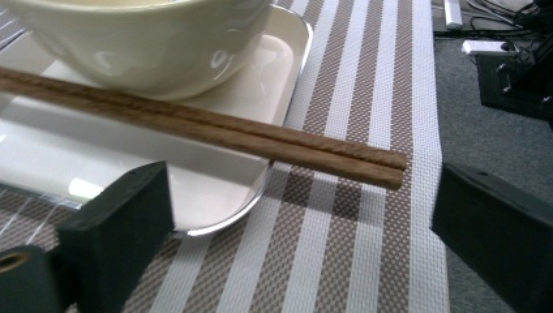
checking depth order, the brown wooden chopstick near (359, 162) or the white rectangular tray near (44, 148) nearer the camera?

brown wooden chopstick

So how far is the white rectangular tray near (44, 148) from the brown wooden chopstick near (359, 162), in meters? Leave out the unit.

0.142

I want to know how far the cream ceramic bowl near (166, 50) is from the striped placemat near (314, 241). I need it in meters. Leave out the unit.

0.092

